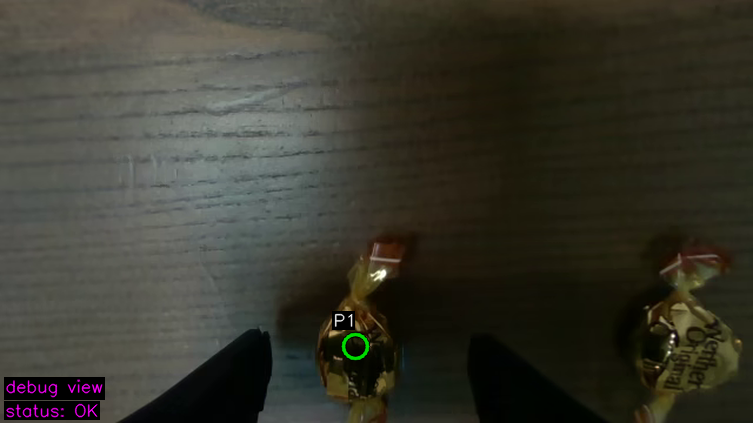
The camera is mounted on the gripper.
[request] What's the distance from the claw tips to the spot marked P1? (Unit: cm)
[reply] 1.5 centimeters.
